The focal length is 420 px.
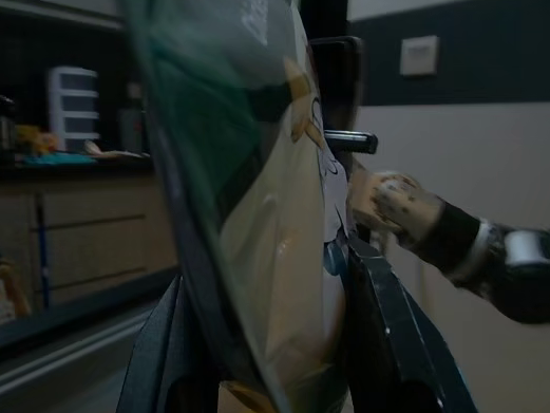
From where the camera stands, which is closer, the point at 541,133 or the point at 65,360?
the point at 65,360

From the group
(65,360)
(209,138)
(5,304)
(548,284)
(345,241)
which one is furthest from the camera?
(5,304)

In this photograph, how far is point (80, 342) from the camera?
203 mm

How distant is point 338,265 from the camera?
0.277 feet

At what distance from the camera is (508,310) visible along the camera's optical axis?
0.36m

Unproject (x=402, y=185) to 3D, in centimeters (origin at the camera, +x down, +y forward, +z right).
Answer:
(-1.8, 37.9, 11.2)

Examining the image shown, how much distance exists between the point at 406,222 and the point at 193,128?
332mm

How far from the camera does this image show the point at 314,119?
0.08 metres

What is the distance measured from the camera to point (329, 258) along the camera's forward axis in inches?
3.23

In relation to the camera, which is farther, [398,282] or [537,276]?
[537,276]

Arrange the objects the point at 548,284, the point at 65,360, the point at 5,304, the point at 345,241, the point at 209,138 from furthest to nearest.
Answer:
the point at 5,304 > the point at 548,284 > the point at 65,360 > the point at 345,241 > the point at 209,138

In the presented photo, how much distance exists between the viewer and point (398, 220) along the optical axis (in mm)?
372

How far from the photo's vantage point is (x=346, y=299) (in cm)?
8.6

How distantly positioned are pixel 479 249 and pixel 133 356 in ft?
1.16

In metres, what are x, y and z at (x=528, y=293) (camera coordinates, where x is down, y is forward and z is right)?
(0.069, 0.345, 0.200)

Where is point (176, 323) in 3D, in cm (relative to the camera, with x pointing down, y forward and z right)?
(2.1, 7.6, -1.8)

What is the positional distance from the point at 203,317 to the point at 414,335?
35 millimetres

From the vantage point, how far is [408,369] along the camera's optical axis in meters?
0.07

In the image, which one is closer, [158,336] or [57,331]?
[158,336]

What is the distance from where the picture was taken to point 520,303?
350mm

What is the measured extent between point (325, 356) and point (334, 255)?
0.75 inches

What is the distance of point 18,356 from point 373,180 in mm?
296
